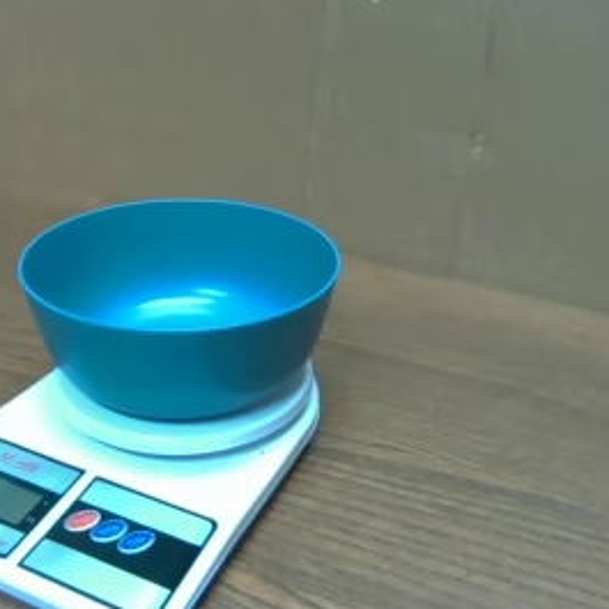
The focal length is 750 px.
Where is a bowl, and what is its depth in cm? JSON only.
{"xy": [175, 283], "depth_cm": 47.0}
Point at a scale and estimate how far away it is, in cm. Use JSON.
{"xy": [88, 506], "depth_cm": 33.7}
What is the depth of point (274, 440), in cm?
38.1
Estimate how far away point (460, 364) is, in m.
0.510
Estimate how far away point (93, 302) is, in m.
0.441
